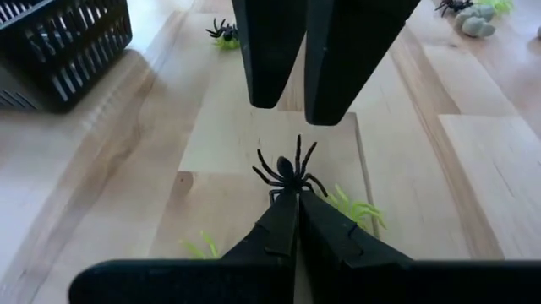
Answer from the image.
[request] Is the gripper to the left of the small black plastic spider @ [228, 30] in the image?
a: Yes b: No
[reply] b: No
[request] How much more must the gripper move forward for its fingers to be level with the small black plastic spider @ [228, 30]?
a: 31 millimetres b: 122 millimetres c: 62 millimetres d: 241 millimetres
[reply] b: 122 millimetres
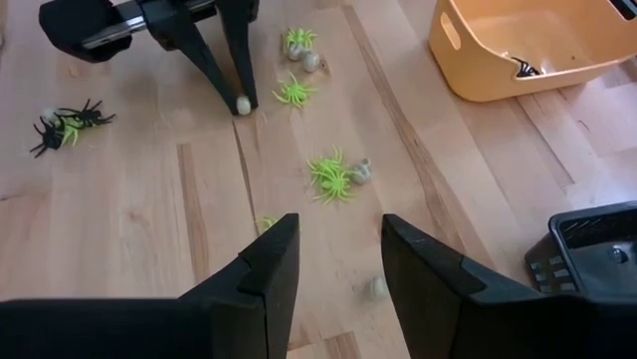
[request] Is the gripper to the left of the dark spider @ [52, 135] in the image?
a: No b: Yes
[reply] a: No
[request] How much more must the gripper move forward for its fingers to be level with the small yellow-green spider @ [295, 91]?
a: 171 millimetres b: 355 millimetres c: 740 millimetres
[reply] a: 171 millimetres
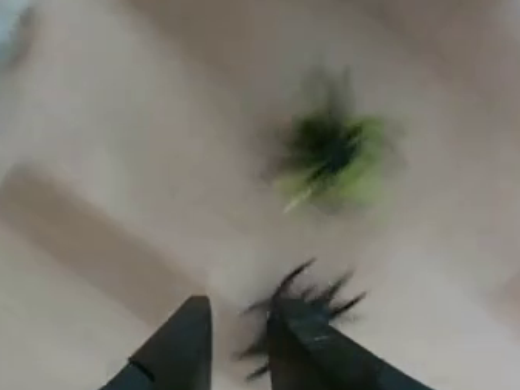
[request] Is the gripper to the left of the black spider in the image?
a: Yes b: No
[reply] a: Yes
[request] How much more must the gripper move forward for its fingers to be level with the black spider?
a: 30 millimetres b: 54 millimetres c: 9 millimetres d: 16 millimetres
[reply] a: 30 millimetres
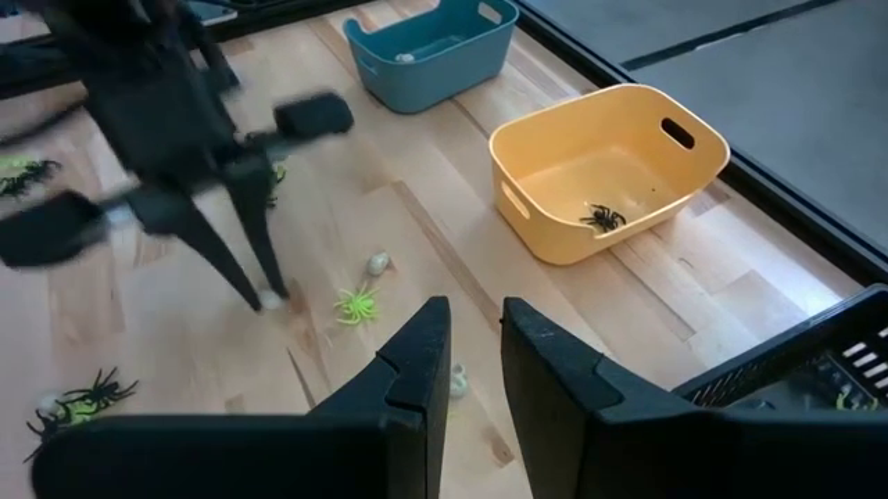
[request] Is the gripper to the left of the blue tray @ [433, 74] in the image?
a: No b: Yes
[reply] a: No
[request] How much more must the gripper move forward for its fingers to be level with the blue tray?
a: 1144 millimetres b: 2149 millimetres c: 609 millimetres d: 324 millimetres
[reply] d: 324 millimetres
